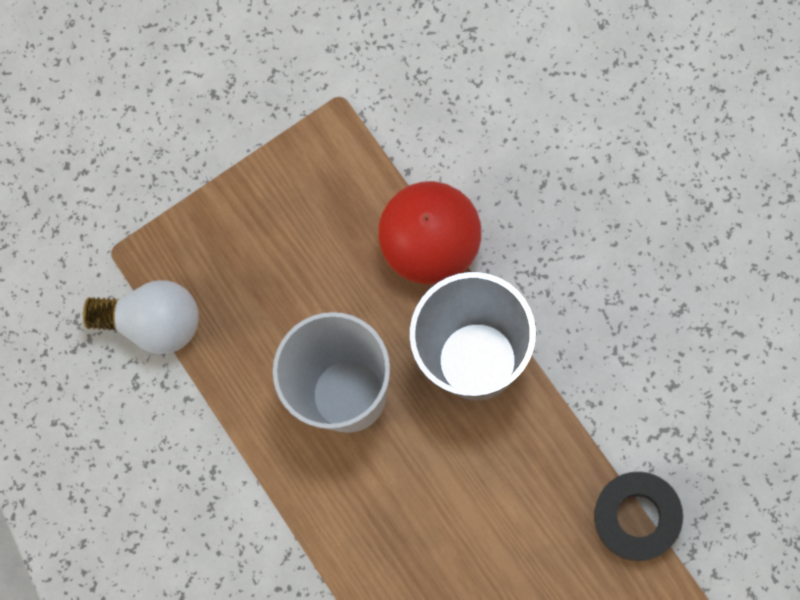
Question: Measure the straight-line distance from the spot at pixel (768, 10) to the spot at pixel (389, 257). Use inches.
Answer: 14.7 inches

Question: What distance is the cup seen at (332, 372) from the camera at in inches?
Answer: 47.0 inches

Question: Tell me how far into the scene the spot at pixel (258, 320) sits, measured from the camera. Use inches.
Answer: 47.8 inches

Question: Is it more than 90 inches from the camera to the spot at pixel (768, 10)?
Answer: no

Question: How far into the scene is the bulb seen at (147, 316), counting from the camera in inches?
Answer: 45.8 inches

Question: How far does the spot at pixel (433, 592) lie from the point of view of this shot in inches?
Answer: 45.4 inches

Question: Need depth of the spot at pixel (389, 257) from the camera. Use inches.
Answer: 45.8 inches

